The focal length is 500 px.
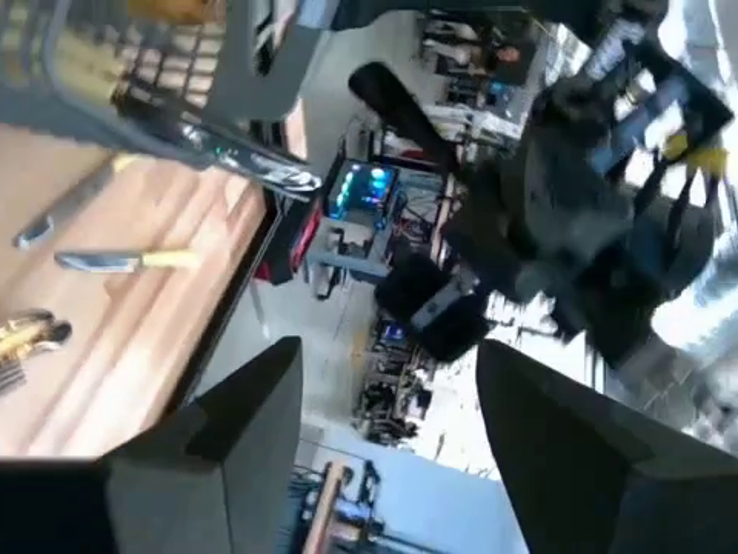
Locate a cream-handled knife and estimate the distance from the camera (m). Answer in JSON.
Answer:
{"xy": [132, 263], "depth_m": 0.480}

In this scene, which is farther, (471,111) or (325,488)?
(471,111)

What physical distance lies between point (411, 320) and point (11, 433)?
1.081 feet

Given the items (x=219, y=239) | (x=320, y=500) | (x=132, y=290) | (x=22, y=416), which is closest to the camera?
(x=22, y=416)

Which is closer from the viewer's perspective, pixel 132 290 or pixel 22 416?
pixel 22 416

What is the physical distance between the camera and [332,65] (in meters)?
3.25

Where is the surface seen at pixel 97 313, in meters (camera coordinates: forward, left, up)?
(0.446, 0.249, -0.033)

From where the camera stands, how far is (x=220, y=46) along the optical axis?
10.76 inches

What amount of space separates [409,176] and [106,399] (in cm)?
367.9

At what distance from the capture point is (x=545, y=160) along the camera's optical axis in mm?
244

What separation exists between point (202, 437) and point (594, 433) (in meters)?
0.05

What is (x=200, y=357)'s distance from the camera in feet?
2.17

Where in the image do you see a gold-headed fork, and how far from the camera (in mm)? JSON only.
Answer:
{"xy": [11, 342], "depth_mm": 336}

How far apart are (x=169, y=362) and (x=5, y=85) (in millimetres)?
443

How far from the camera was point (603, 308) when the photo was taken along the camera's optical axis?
0.920ft

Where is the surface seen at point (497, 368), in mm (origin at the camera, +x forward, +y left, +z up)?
(96, -24, -17)

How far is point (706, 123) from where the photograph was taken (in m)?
0.24

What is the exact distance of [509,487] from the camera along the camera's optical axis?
0.09 m

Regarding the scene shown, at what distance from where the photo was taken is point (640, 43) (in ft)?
0.81
